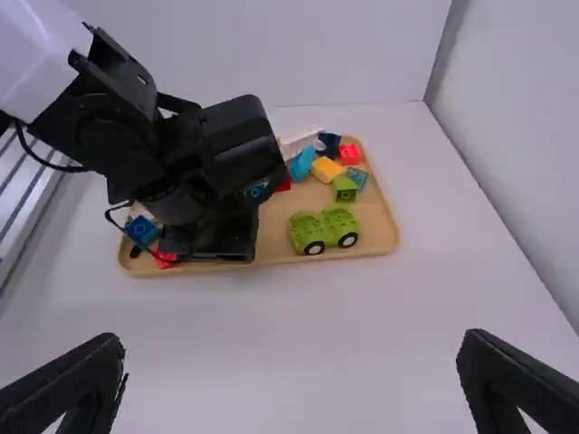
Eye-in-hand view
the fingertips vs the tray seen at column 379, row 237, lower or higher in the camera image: lower
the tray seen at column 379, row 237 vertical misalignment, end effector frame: down: 16.5 cm
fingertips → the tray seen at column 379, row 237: 42.2 cm
